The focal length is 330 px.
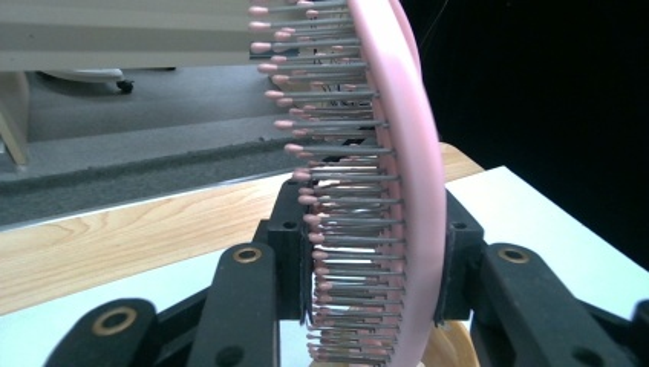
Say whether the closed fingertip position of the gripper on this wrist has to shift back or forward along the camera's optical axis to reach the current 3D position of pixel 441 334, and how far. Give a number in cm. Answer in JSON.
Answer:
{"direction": "forward", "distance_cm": 7.6}

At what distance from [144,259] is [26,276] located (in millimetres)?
79

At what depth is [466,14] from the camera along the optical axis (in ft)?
3.987

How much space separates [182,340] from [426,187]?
57 millimetres

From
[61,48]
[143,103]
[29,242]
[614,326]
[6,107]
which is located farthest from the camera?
[143,103]

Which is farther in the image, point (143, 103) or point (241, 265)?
point (143, 103)

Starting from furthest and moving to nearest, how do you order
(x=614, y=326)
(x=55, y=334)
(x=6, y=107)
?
(x=6, y=107), (x=55, y=334), (x=614, y=326)

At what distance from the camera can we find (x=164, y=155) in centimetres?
129.2

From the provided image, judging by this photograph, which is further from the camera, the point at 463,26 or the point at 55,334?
the point at 463,26

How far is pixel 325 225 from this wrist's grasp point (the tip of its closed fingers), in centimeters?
3.0

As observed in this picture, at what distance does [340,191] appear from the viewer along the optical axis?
85 millimetres

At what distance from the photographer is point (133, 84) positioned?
1.634 meters

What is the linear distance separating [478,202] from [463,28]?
1101 mm

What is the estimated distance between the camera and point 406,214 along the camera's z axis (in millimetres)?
72

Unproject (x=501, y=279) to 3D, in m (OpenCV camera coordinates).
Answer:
(0.034, 0.018, 0.064)

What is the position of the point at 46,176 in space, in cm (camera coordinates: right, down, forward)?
(-93.3, -2.4, 110.5)

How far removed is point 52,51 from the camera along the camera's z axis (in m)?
0.980

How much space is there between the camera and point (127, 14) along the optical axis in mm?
1013

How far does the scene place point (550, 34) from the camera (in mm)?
1025

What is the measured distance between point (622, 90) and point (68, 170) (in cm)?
170.5

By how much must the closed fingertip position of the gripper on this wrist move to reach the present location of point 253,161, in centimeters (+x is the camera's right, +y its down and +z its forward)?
(-30.5, -10.0, 125.7)

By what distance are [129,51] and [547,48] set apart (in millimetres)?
1340

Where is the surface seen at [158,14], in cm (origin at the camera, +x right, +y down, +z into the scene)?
(-53.1, -54.1, 105.1)

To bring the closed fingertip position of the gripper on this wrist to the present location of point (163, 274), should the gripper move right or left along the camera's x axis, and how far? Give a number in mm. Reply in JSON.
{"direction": "left", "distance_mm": 133}

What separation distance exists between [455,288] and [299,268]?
0.125 ft

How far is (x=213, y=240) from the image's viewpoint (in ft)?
1.001

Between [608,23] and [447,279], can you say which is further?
[608,23]
